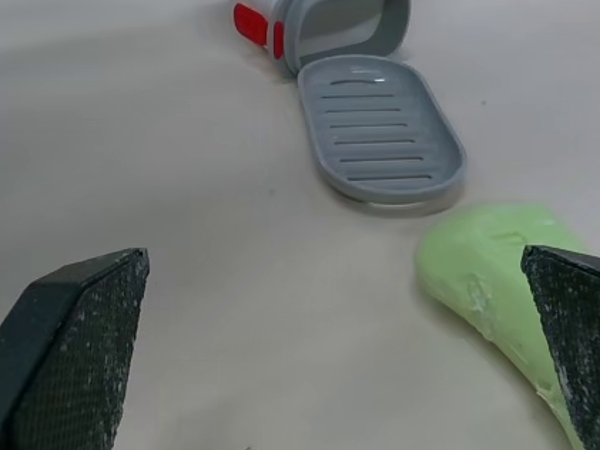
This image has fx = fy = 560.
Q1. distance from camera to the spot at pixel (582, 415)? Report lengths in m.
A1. about 0.087 metres

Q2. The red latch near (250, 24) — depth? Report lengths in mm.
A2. about 267 millimetres

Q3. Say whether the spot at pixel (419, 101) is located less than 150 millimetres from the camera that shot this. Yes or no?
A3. no

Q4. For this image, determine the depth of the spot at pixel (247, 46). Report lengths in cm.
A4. about 28.2 centimetres

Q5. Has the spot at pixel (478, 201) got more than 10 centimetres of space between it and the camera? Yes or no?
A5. yes

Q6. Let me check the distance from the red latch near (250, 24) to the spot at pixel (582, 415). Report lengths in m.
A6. about 0.230 metres

